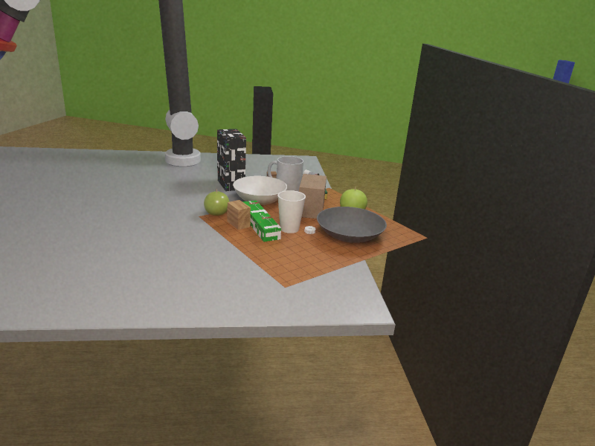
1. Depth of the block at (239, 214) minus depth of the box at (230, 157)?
Just about -0.7 ft.
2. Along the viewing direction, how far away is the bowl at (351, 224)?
About 4.3 ft from the camera.
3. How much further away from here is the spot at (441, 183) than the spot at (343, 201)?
The spot at (441, 183) is 0.7 ft farther back.
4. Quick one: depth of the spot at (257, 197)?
Maybe 4.4 ft.
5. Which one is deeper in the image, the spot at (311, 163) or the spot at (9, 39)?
The spot at (311, 163).
